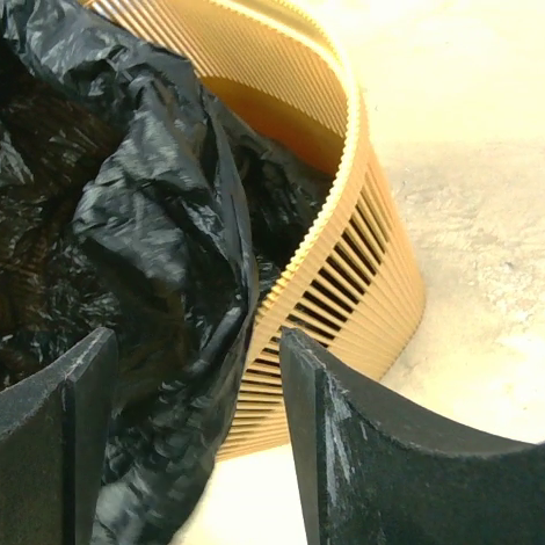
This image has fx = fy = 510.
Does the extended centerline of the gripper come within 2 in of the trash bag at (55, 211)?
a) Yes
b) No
b
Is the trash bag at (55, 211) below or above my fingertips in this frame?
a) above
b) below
a
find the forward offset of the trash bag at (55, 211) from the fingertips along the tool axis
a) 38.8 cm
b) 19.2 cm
b
